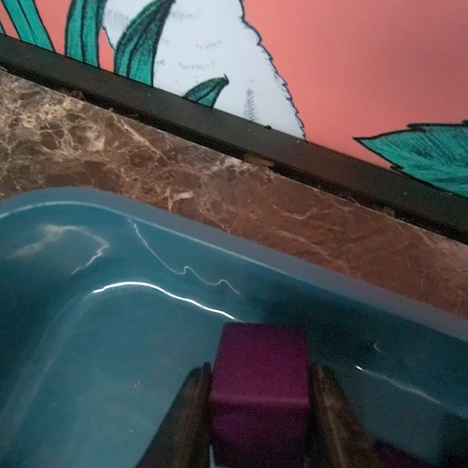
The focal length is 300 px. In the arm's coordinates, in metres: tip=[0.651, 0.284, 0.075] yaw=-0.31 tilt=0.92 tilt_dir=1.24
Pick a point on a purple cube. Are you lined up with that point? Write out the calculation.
Purple cube: at (259, 397)
Where the gripper would land if lowered straight down: (256, 385)
Error right in the picture ≈ 0.000 m
Error up in the picture ≈ -0.002 m
Picture right, in the arm's axes = (cos(yaw), sin(yaw)) = (cos(-0.31), sin(-0.31)) = (0.952, -0.305)
Picture up, in the arm's axes = (-sin(yaw), cos(yaw)) = (0.305, 0.952)
Move = error right × picture right + error up × picture up = 0.000 × (0.952, -0.305) + (-0.002) × (0.305, 0.952) = (-0.001, -0.002) m
Goal = tip + move = (0.651, 0.284) + (-0.001, -0.002) = (0.650, 0.282) m
Distance to move = √((-0.001)² + (-0.002)²) = 0.002 m
Lined up (within 0.02 m)? 0.002 < 0.02, so yes
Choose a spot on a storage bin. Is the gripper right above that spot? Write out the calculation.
Storage bin: at (15, 308)
Where the gripper would land if lowered straight down: (256, 385)
Error right in the picture ≈ -0.093 m
Error up in the picture ≈ 0.023 m
Picture right, in the arm's axes = (cos(yaw), sin(yaw)) = (cos(-0.31), sin(-0.31)) = (0.952, -0.305)
Picture up, in the arm's axes = (-sin(yaw), cos(yaw)) = (0.305, 0.952)
Move = error right × picture right + error up × picture up = -0.093 × (0.952, -0.305) + 0.023 × (0.305, 0.952) = (-0.082, 0.050) m
Goal = tip + move = (0.651, 0.284) + (-0.082, 0.050) = (0.569, 0.334) m
Distance to move = √((-0.082)² + 0.050²) = 0.096 m
Lined up (within 0.02 m)? 0.096 ≥ 0.02, so no
